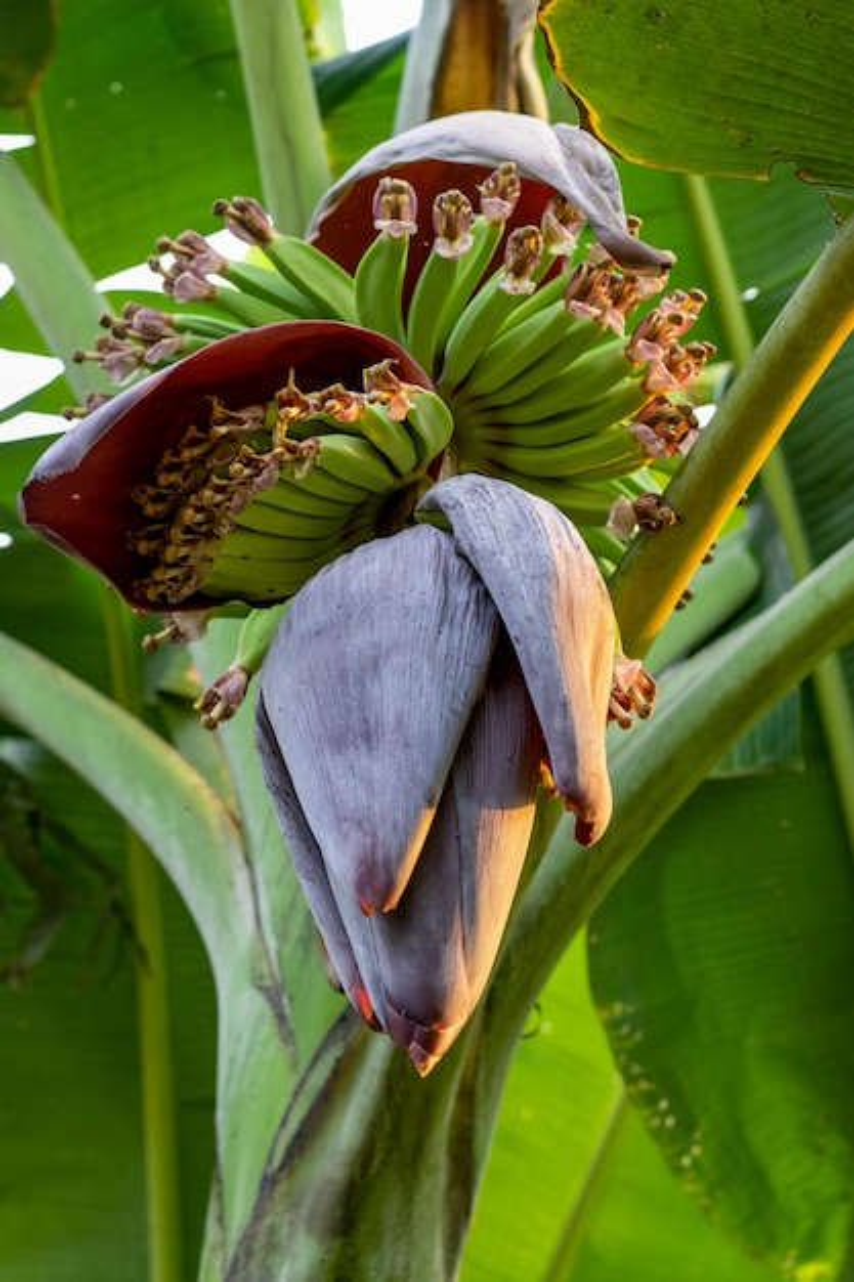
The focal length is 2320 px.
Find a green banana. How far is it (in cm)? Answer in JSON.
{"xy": [558, 420], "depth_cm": 111.6}
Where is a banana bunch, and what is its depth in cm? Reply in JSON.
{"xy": [390, 447], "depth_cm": 104.5}
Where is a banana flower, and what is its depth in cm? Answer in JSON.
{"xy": [398, 515], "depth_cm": 109.2}
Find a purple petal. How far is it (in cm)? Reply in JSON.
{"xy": [160, 420], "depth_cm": 100.4}
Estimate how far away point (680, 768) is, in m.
1.166
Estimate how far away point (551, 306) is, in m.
1.083
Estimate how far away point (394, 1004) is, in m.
0.911
